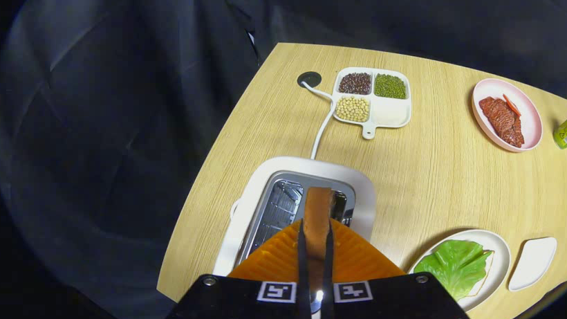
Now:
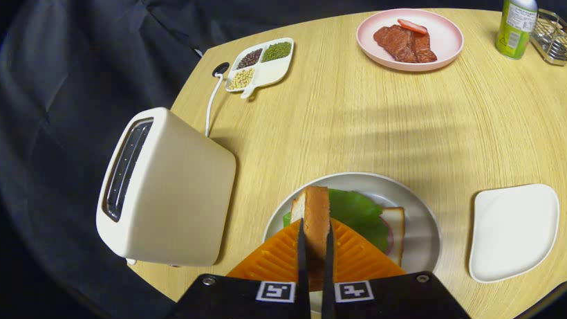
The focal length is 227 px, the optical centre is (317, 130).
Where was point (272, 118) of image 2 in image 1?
[398, 167]
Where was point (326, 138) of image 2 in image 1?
[449, 197]
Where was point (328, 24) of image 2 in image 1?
[430, 66]
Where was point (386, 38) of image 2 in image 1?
[494, 112]
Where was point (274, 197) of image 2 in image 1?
[402, 244]
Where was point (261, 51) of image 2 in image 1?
[369, 78]
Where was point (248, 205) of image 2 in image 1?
hidden
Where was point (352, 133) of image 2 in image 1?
[467, 195]
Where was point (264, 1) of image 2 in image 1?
[359, 11]
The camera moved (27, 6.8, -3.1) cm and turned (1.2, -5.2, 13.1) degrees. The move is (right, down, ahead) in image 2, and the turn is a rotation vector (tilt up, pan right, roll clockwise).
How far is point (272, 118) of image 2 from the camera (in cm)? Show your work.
Match in image 1: (398, 167)
Lens distortion: too large to triangulate
Depth ~ 39.5 cm
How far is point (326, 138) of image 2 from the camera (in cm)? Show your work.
Match in image 1: (449, 197)
Lens distortion: too large to triangulate
Depth ~ 33.7 cm
